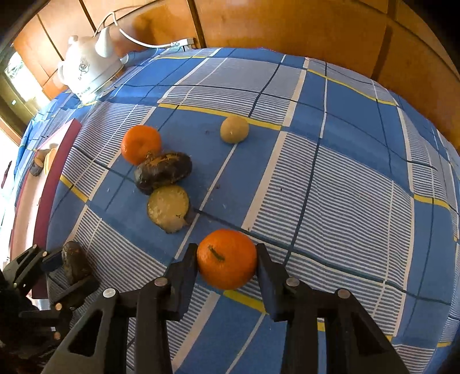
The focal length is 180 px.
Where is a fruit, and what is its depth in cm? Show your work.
Location: (235, 127)
Endpoints: (220, 126), (248, 133)
Apparent size = sqrt((248 - 220)^2 + (133 - 126)^2) = 29 px
True size: about 2.6 cm
Depth = focal length * true size / apparent size = 180 * 2.6 / 29 = 16.1 cm
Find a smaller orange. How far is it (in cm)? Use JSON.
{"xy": [141, 139], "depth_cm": 14.4}
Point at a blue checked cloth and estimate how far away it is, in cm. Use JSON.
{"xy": [347, 185], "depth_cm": 13.2}
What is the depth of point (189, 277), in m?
0.089
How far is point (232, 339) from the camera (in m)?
0.099
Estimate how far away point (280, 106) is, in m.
0.173
